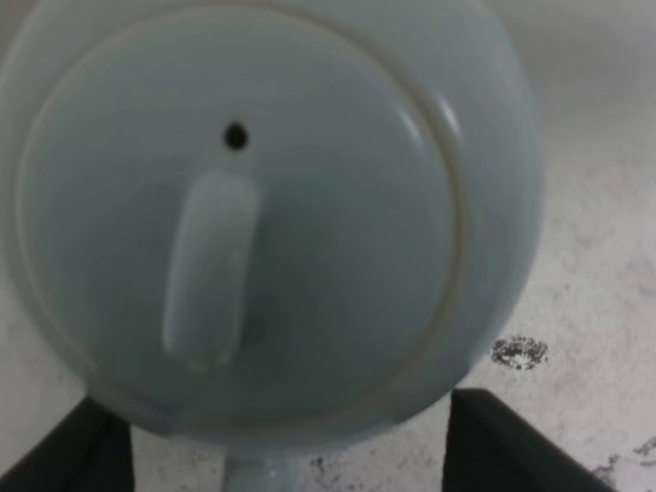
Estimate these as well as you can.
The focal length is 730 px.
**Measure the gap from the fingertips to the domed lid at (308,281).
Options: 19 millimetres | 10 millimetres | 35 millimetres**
35 millimetres

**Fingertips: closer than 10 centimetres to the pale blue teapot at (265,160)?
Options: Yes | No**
Yes

